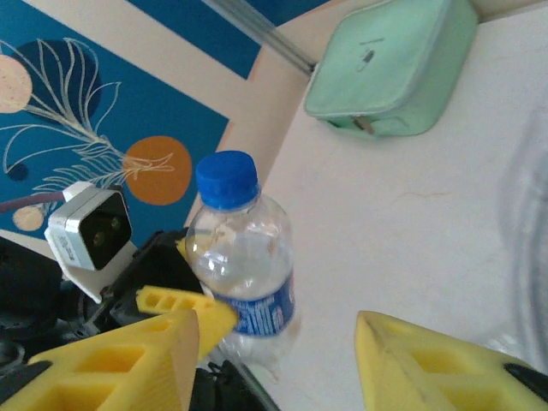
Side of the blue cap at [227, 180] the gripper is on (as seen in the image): right
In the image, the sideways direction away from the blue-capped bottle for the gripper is right.
